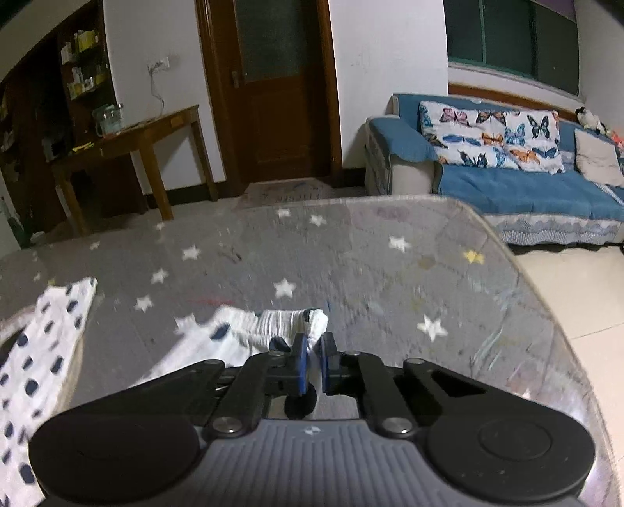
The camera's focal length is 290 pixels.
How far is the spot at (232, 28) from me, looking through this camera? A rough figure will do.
5 ft
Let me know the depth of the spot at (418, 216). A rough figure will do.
1 ft
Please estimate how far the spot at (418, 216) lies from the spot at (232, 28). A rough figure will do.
7 ft
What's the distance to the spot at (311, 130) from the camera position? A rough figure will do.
6 ft
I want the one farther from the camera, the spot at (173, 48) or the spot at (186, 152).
the spot at (186, 152)
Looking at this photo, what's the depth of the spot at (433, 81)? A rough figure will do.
5 ft
